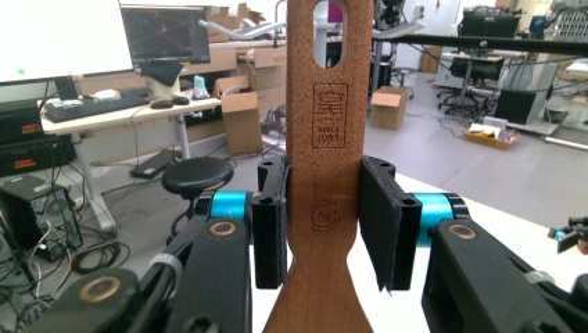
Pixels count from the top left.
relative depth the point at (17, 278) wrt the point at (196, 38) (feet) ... -1.9
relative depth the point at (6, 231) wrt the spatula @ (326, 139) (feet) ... 3.7
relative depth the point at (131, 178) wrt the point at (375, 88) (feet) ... -5.0
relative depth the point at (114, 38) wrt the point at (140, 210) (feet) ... -1.1
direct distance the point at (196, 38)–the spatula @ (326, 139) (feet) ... 6.6
